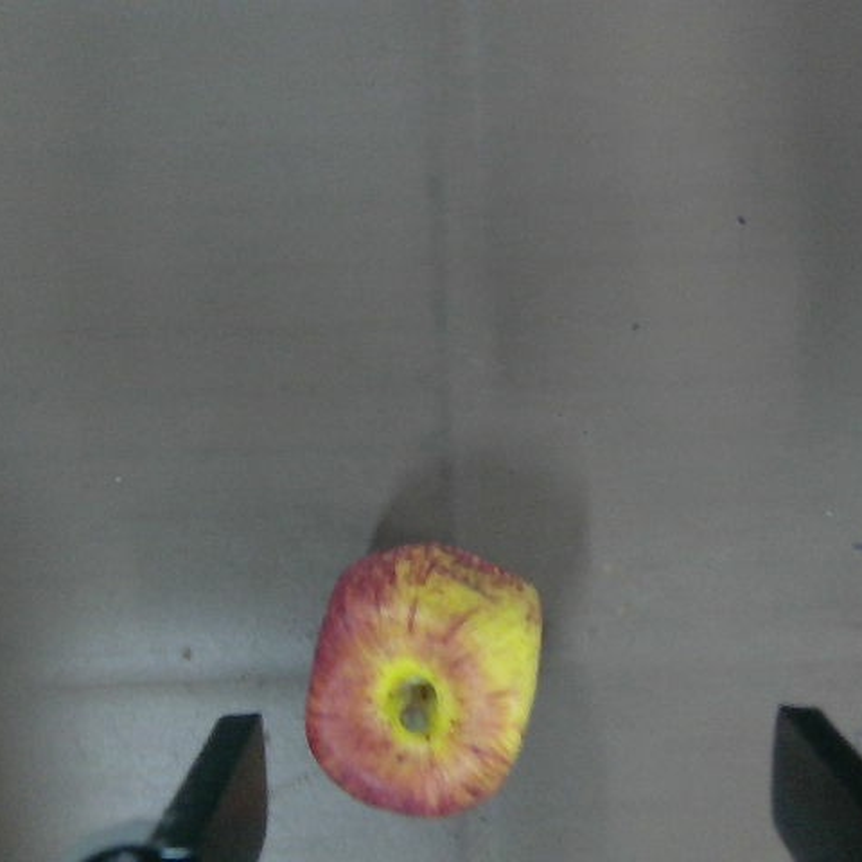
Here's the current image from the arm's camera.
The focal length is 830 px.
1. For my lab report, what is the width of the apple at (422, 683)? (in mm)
approximately 56 mm
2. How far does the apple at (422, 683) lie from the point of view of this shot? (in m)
approximately 0.210 m
